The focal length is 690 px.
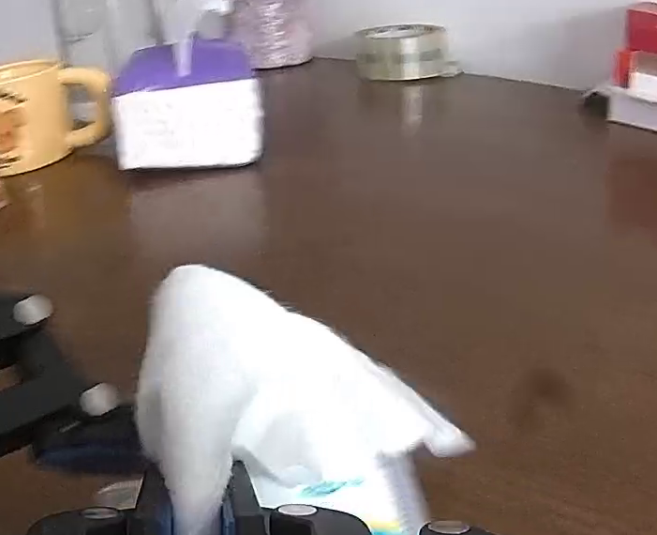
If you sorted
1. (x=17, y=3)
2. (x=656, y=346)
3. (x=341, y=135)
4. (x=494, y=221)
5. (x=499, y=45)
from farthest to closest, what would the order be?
(x=17, y=3), (x=499, y=45), (x=341, y=135), (x=494, y=221), (x=656, y=346)

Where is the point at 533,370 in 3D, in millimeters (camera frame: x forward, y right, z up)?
(285, 88, -42)

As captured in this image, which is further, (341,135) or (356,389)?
(341,135)

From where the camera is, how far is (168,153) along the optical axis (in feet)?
1.592

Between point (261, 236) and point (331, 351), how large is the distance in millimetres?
256

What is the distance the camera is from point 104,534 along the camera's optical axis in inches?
3.38

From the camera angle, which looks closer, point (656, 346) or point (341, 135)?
point (656, 346)

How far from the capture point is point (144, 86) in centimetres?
46.7

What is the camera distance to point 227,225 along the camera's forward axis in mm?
420

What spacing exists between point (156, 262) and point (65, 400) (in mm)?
233

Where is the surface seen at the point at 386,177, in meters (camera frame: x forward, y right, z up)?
(0.478, 0.041, 0.061)

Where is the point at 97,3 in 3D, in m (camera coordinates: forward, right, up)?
(0.590, -0.205, 0.248)

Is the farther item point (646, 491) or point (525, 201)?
point (525, 201)

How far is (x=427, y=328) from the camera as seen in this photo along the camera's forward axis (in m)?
0.314

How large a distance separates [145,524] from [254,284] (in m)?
0.266

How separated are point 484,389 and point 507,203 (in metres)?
0.193

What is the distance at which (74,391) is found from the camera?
6.11 inches

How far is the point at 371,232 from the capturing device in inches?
15.90

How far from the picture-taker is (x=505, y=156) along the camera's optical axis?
513 millimetres

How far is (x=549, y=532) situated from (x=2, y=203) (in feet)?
1.387

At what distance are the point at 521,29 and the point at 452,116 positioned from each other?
200 mm

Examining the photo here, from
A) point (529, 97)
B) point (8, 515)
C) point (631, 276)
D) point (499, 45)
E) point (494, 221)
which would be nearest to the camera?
point (8, 515)

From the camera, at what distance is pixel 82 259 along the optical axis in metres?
0.387
